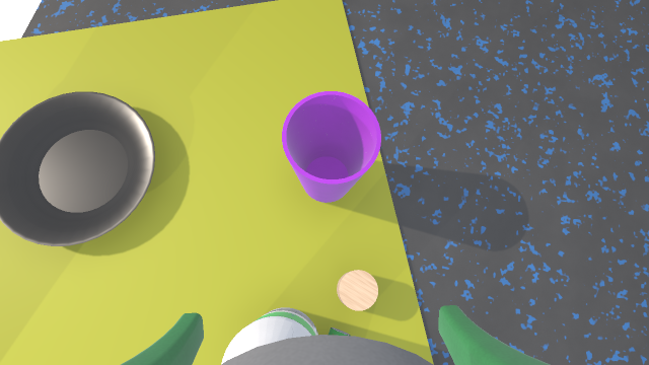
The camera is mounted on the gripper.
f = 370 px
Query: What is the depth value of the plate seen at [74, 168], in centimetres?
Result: about 35.2 cm
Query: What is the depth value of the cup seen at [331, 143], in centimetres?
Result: about 33.6 cm
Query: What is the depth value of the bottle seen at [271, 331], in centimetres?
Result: about 21.9 cm
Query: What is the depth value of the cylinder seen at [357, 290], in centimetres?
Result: about 30.6 cm
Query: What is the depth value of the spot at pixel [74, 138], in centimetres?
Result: about 36.0 cm
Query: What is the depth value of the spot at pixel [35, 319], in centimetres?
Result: about 32.1 cm
